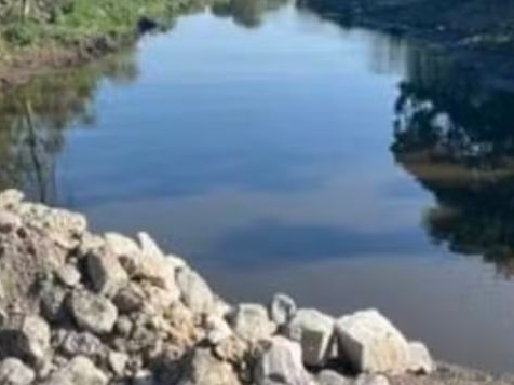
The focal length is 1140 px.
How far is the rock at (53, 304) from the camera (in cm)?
814.1
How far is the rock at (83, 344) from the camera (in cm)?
793.0
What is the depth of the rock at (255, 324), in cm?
852.3
